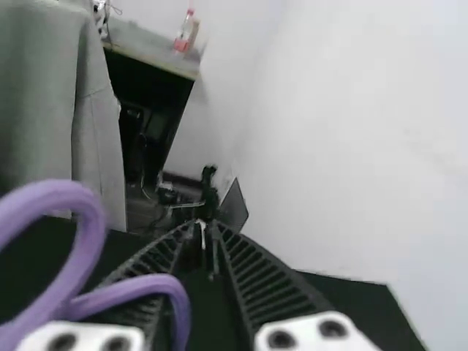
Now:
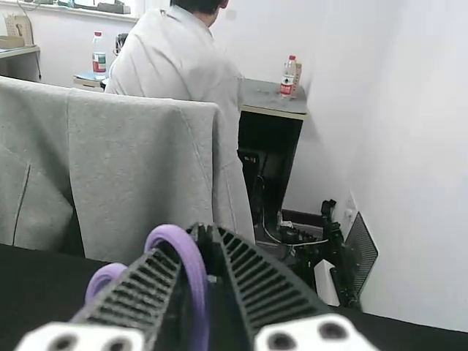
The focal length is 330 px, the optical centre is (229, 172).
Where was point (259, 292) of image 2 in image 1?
on the gripper
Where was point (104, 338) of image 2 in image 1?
on the gripper
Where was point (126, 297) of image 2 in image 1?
on the gripper
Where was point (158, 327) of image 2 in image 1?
on the gripper
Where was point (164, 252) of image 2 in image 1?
on the gripper
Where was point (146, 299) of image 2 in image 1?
on the gripper
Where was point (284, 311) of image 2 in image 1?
on the gripper
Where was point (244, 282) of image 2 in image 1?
on the gripper
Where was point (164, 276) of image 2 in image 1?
on the gripper
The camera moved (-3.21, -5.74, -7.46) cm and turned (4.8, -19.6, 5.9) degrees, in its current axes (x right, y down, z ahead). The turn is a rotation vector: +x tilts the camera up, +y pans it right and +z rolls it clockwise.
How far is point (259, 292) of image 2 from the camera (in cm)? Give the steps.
In image 1: it moves with the camera, so can't triangulate
Depth ≈ 9.1 cm
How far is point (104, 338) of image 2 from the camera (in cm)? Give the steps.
In image 1: it moves with the camera, so can't triangulate
Depth ≈ 7.0 cm
